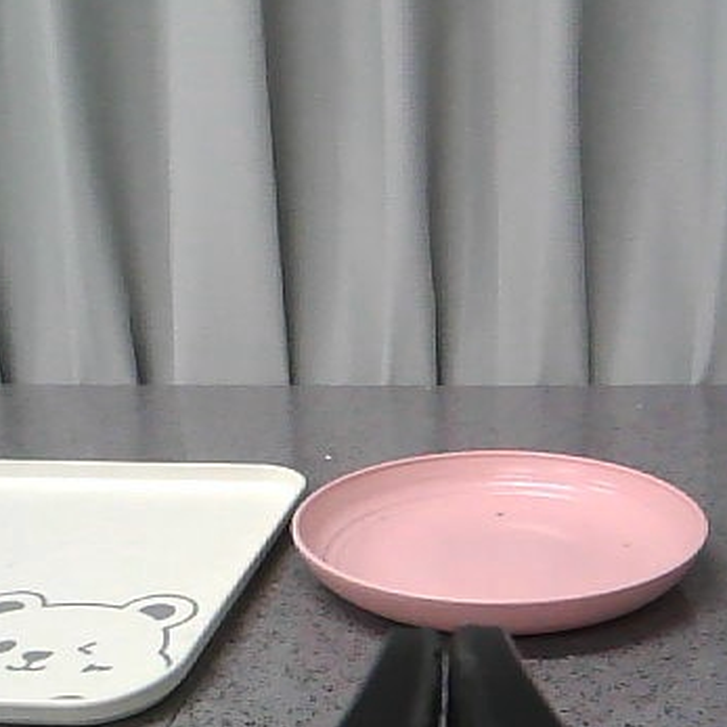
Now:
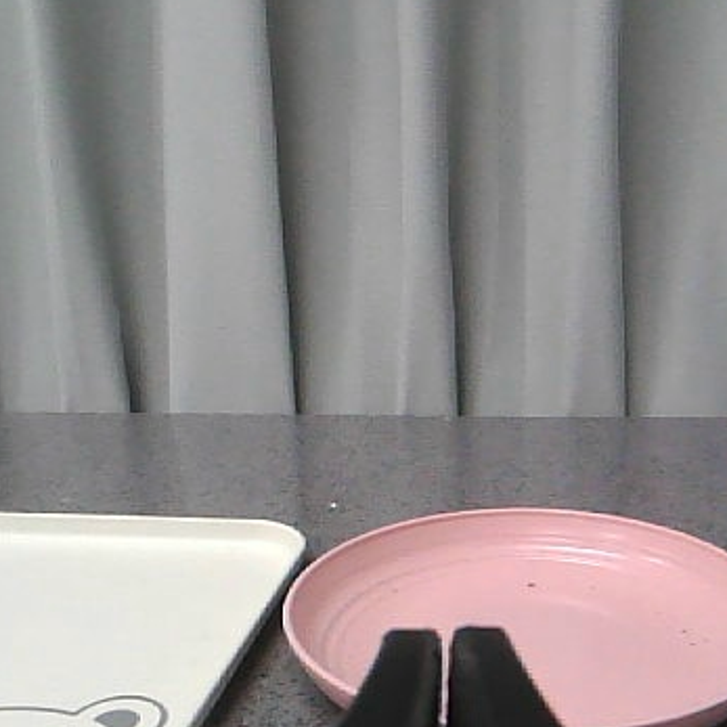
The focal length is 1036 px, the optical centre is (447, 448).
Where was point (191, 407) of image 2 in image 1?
[194, 379]
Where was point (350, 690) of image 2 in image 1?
[349, 580]
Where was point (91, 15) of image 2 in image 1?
[102, 25]
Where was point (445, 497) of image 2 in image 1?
[426, 449]
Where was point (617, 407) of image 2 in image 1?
[580, 376]
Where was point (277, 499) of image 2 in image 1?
[278, 452]
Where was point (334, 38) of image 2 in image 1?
[322, 45]
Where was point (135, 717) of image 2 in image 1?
[171, 609]
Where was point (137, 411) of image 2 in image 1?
[144, 382]
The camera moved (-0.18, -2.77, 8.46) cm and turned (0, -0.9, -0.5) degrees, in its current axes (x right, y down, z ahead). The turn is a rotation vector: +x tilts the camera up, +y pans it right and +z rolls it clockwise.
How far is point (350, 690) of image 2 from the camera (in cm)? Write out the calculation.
In image 1: (349, 580)
Lens distortion: small
With the camera's turn undone = (349, 580) rotated by (0, 0.9, 0.5) degrees = (364, 579)
Shift in y = 579 - 690 = -111 px
Pixels from centre = 579 - 448 = 131 px
Depth = (focal length * move down - pixels from centre * move ahead) / shift = (1036 * (-2.77) - 131 * 8.46) / (-111) = (-2869.72 - 1108.26) / (-111) = -3977.98 / (-111) = 35.8 cm
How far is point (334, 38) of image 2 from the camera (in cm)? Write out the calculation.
In image 1: (322, 45)
Lens distortion: small
With the camera's turn undone = (322, 45) rotated by (0, 0.9, 0.5) degrees = (342, 45)
Shift in x = 342 - 334 = 8 px, too small to triangulate
Depth: about 75.3 cm
